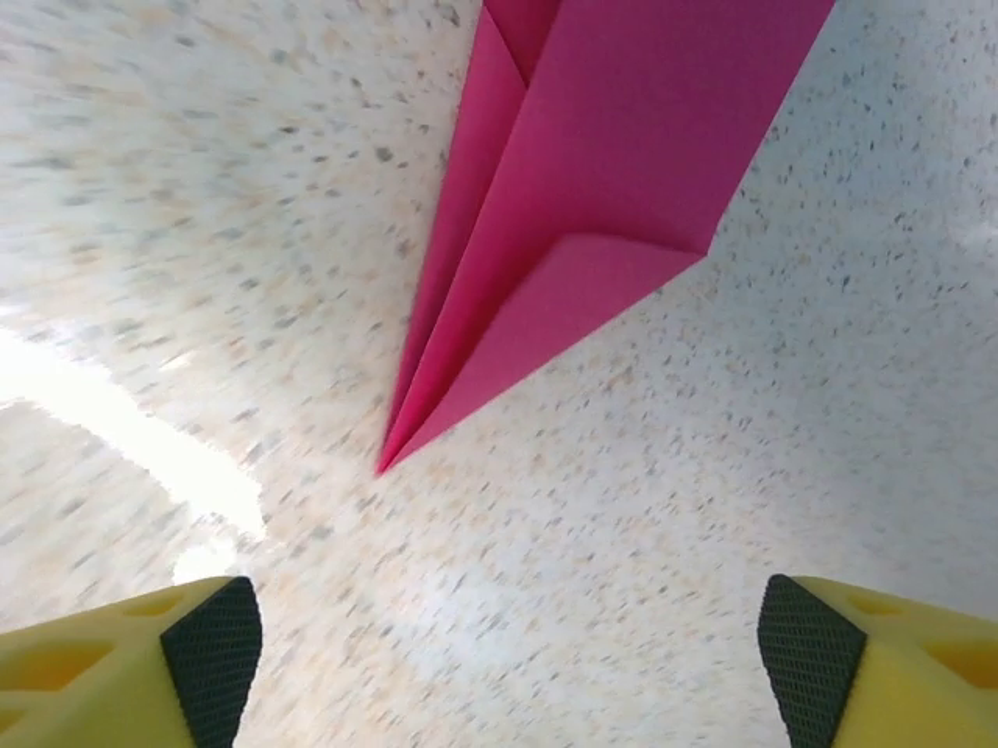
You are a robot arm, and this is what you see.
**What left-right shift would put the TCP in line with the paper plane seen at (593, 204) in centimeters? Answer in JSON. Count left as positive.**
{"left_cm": -2.5}

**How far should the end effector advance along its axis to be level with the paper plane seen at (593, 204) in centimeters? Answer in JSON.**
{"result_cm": 11.2}

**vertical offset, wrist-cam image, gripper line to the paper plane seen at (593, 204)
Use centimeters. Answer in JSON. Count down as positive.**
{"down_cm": -4.0}

